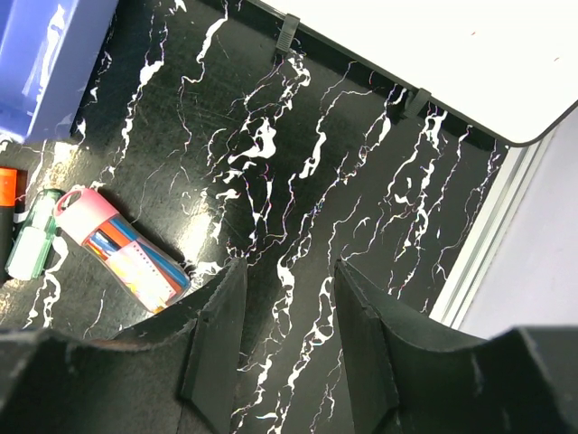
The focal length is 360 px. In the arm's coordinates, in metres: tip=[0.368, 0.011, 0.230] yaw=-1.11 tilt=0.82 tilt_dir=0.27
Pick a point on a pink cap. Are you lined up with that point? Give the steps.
Pink cap: at (85, 214)
Spot straight below the gripper: (249, 225)
Offset right in the picture ≈ -0.142 m
Offset up in the picture ≈ 0.015 m
Picture right, in the arm's axes = (cos(yaw), sin(yaw)) = (cos(-1.11), sin(-1.11)) = (0.445, -0.896)
Picture up, in the arm's axes = (-sin(yaw), cos(yaw)) = (0.896, 0.445)
Move = offset right * picture right + offset up * picture up = -0.142 * (0.445, -0.896) + 0.015 * (0.896, 0.445) = (-0.050, 0.134) m
New position = tip + move = (0.368, 0.011) + (-0.050, 0.134) = (0.318, 0.145) m
Length of the move = sqrt((-0.050)^2 + 0.134^2) = 0.143 m
Lined up (within 0.02 m)? 0.143 >= 0.02, so no
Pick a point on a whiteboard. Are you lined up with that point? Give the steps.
Whiteboard: at (498, 61)
Spot straight below the gripper: (249, 225)
Offset right in the picture ≈ 0.229 m
Offset up in the picture ≈ 0.154 m
Picture right, in the arm's axes = (cos(yaw), sin(yaw)) = (cos(-1.11), sin(-1.11)) = (0.445, -0.896)
Picture up, in the arm's axes = (-sin(yaw), cos(yaw)) = (0.896, 0.445)
Move = offset right * picture right + offset up * picture up = 0.229 * (0.445, -0.896) + 0.154 * (0.896, 0.445) = (0.240, -0.137) m
New position = tip + move = (0.368, 0.011) + (0.240, -0.137) = (0.608, -0.126) m
Length of the move = sqrt(0.240^2 + (-0.137)^2) = 0.276 m
Lined up (within 0.02 m)? 0.276 >= 0.02, so no
